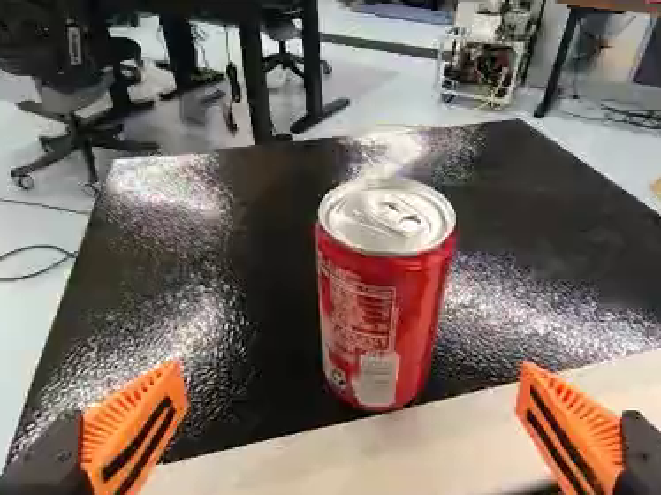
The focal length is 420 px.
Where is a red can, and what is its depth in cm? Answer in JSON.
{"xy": [386, 230], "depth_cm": 16.1}
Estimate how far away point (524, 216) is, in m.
0.352
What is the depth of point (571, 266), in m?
0.306
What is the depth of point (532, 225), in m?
0.344
